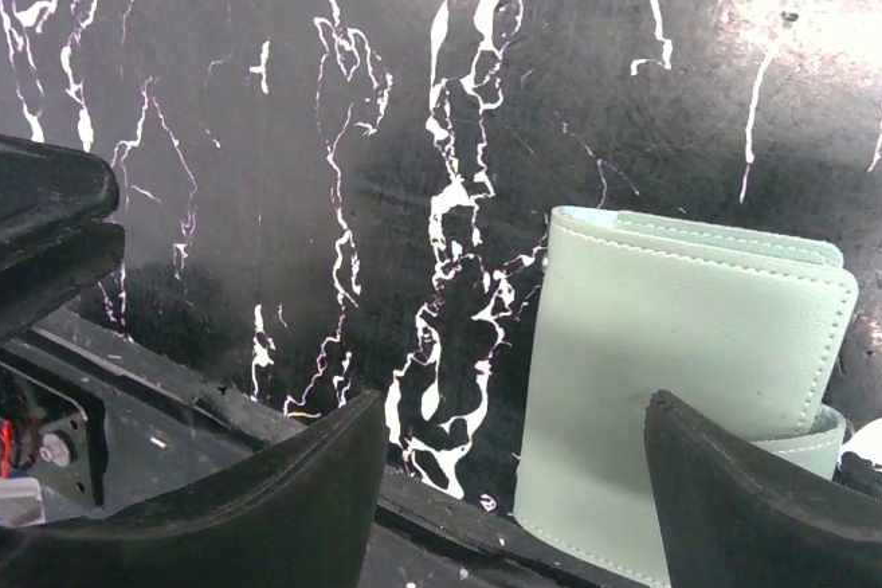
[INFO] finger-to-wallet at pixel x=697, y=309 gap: 5 centimetres.
